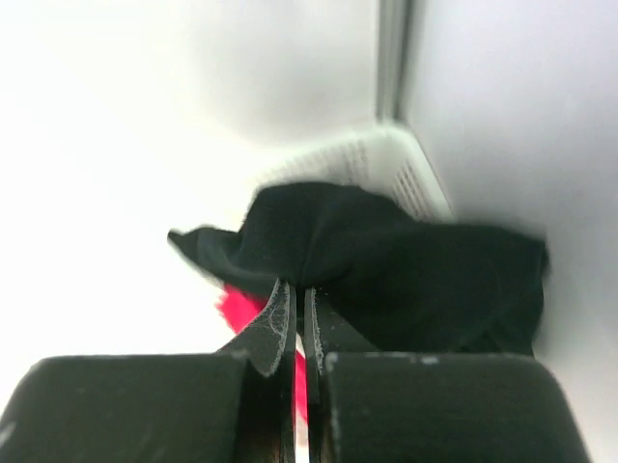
Prompt: What's the depth of pixel (35, 206) in this frame?
Response: 44.1 cm.

Prompt: Estimate the distance from the camera to pixel (551, 262).
Response: 22.6 cm.

Prompt: Depth estimate for the black t-shirt seen at (386, 261), please.
Response: 16.2 cm.

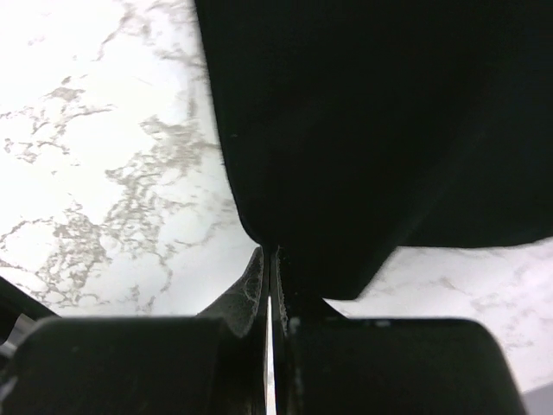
Prompt: What's the depth of the cloth seen at (380, 130) in this frame?
Response: 14.5 cm.

Prompt: Estimate the distance from the camera to pixel (530, 334).
Response: 26.2 cm.

Prompt: Depth estimate for pixel (384, 124), please.
Response: 14.4 cm.

